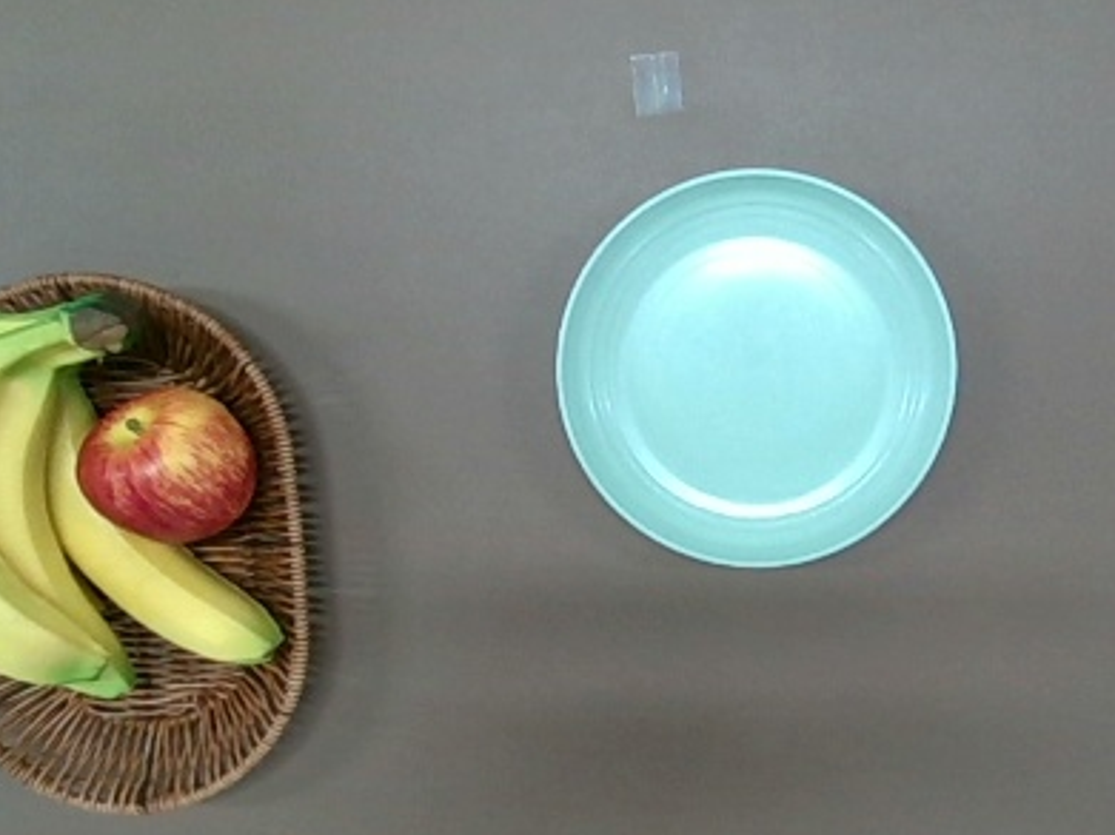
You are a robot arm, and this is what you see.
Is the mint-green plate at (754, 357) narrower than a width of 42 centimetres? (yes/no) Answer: yes
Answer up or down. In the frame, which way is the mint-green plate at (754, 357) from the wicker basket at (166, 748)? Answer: up
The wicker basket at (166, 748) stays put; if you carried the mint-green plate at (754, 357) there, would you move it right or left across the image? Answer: left
